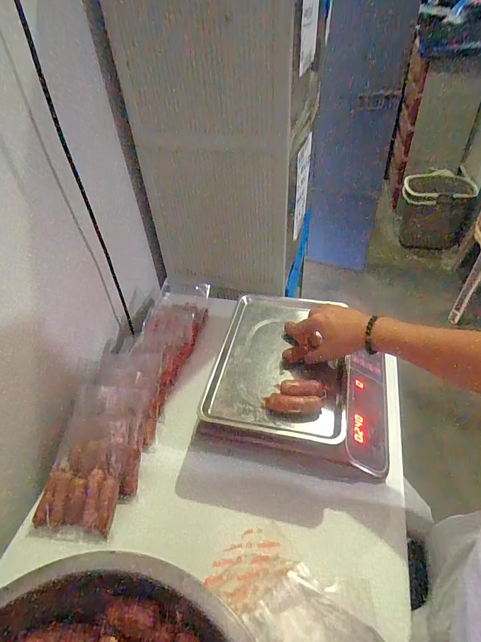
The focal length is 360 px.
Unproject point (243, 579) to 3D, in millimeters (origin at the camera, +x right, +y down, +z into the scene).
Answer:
(4, 365, 514)

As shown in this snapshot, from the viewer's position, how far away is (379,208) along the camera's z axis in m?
2.26

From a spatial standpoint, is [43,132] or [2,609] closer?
[2,609]

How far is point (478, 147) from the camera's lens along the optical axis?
2153 mm

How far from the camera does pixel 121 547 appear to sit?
571mm

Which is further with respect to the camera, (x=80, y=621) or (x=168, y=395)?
(x=168, y=395)

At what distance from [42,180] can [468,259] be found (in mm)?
2423

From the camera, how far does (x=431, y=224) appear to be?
245.9cm

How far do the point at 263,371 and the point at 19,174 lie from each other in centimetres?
52.7

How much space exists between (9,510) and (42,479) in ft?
0.20

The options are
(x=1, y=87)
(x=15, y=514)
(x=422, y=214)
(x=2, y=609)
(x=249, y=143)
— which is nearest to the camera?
(x=2, y=609)

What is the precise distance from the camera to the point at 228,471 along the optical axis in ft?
2.09

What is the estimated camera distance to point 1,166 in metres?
0.59

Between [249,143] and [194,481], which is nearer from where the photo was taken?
[194,481]

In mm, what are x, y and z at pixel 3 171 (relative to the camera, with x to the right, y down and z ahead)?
(-388, -245, 595)

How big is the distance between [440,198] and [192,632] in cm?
260.3

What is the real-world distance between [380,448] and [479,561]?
25.5 centimetres

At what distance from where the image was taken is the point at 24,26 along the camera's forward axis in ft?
1.63

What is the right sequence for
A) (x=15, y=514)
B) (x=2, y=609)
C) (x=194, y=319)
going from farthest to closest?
1. (x=194, y=319)
2. (x=15, y=514)
3. (x=2, y=609)

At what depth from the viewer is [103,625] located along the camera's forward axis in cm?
44.6

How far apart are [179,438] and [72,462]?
0.621ft

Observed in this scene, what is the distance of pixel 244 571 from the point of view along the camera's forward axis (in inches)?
20.43

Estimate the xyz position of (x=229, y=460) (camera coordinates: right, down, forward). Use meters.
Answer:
(-0.019, 0.246, 0.642)
